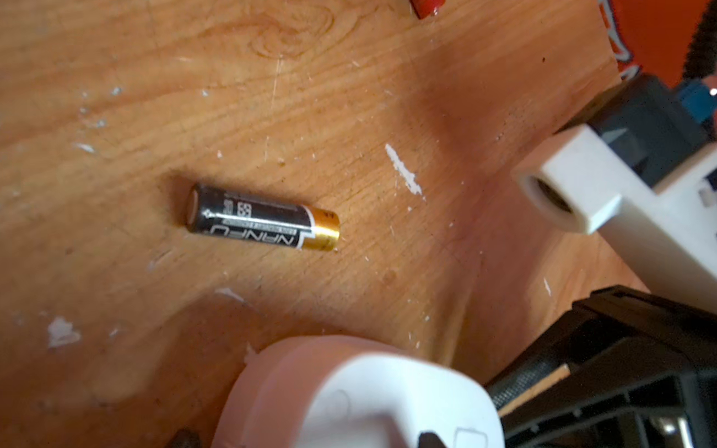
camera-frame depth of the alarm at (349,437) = 7.9 cm
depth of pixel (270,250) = 12.2 cm
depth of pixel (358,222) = 15.2 cm
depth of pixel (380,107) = 17.1 cm
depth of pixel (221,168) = 11.5 cm
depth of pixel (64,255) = 8.3 cm
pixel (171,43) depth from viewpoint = 11.0 cm
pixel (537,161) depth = 14.7 cm
